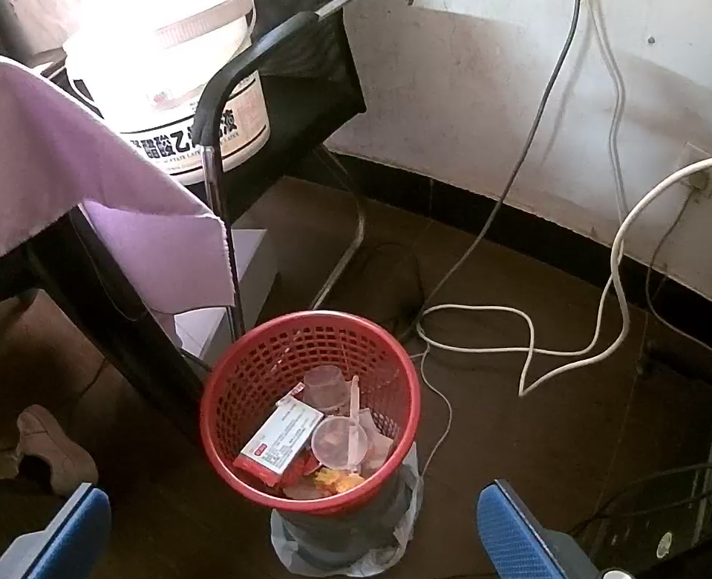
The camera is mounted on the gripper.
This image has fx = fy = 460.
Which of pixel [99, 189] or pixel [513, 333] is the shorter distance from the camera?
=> pixel [99, 189]
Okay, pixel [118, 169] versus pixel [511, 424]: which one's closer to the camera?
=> pixel [118, 169]
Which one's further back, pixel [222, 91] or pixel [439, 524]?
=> pixel [439, 524]
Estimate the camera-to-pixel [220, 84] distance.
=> 48 cm
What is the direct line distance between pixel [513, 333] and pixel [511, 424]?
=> 21 cm
